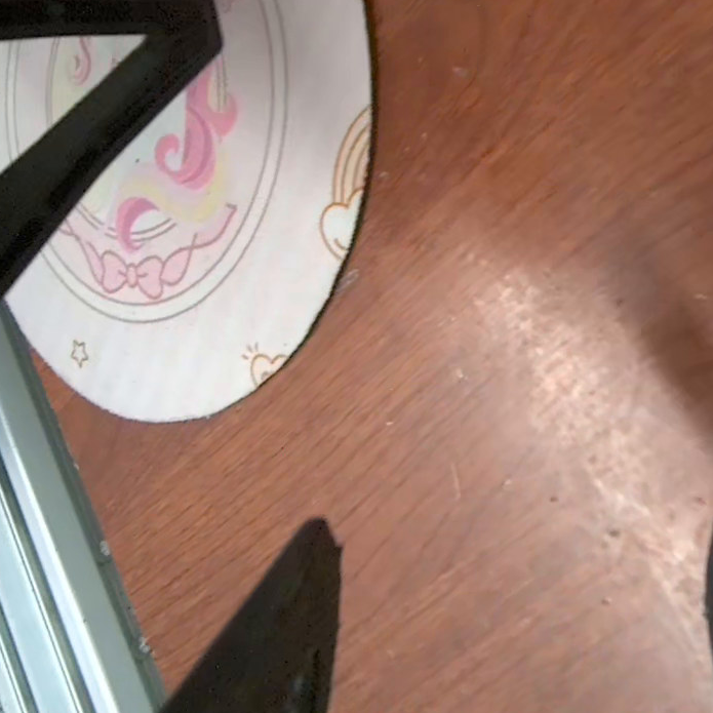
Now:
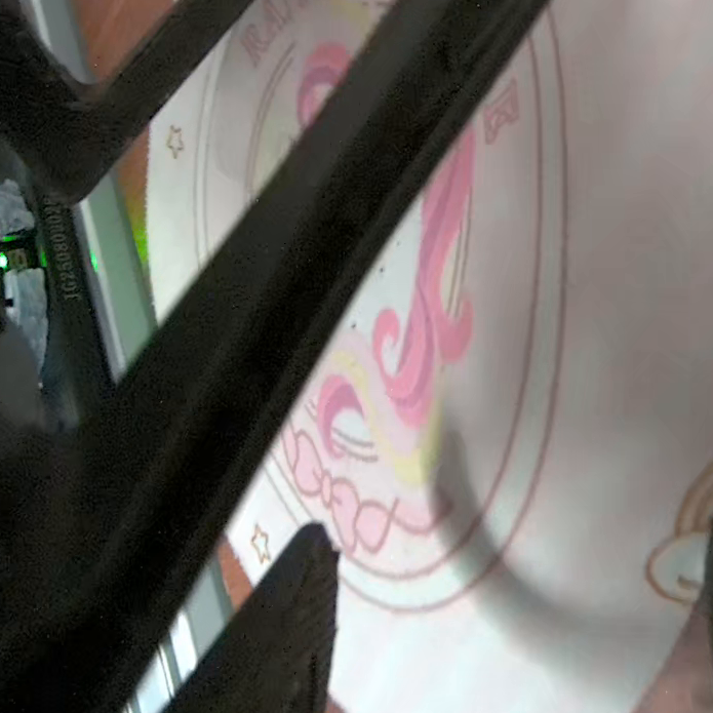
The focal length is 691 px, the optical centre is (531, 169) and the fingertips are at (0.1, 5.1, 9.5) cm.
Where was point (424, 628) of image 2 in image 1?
[211, 306]
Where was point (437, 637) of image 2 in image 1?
[218, 308]
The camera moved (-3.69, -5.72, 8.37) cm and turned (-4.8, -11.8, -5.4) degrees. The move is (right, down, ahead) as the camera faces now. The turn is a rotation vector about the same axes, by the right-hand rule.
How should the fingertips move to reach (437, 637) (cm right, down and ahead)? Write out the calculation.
Same point in image 1: (218, 308)
Lens distortion: small
Without the rotation = (218, 308) rotated by (4.8, 11.8, 5.4) degrees = (371, 220)
Shift in y = 220 - 637 = -417 px
Pixels from centre = 220 - 169 = 51 px
Depth = (focal length * move down - pixels from centre * move ahead) / shift = (691 * (-5.72) - 51 * 8.37) / (-417) = (-3952.52 - 426.87) / (-417) = -4379.39 / (-417) = 10.5 cm
Right of the camera ≈ -1.4 cm
Down from the camera ≈ 6.6 cm
From the fingertips = (right, down, depth) - fingertips = (-1.4, 6.6, 10.5) - (0.1, 5.1, 9.5) = (-1.5, 1.5, 1.0) cm
Would closing now pinch that exact spot? no
